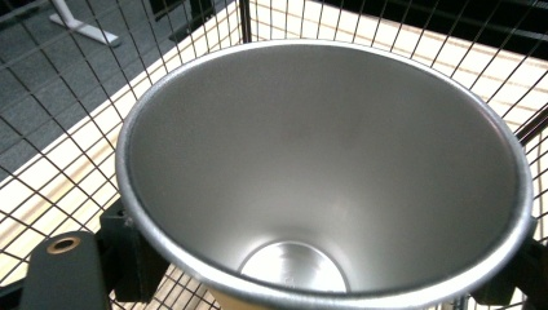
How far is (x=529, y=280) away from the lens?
0.064 meters

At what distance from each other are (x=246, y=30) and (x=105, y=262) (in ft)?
0.656

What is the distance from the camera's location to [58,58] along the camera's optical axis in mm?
1428

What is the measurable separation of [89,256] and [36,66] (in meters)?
1.793

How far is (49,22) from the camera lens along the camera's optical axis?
163.2cm

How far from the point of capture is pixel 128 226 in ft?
0.217

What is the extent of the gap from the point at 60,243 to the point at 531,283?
0.107 metres

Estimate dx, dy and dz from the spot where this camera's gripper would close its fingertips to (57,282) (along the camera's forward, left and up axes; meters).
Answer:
(-0.061, 0.051, -0.017)

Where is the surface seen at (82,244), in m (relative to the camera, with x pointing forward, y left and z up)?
(0.061, 0.042, -0.020)

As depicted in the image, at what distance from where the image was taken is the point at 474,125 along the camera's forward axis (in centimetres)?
7.9

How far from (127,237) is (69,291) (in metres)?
0.018

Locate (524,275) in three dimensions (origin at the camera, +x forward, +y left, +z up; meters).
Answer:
(0.065, -0.059, -0.028)

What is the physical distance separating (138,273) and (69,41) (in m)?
1.915

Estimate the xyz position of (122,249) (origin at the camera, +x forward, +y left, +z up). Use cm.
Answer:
(6.9, 3.7, -2.4)

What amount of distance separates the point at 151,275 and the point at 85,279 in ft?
0.083

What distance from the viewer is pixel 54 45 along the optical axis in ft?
4.863

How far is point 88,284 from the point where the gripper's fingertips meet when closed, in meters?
0.078

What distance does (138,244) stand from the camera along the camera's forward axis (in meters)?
0.068

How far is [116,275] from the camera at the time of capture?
0.071 meters

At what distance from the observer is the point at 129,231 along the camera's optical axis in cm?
6.6
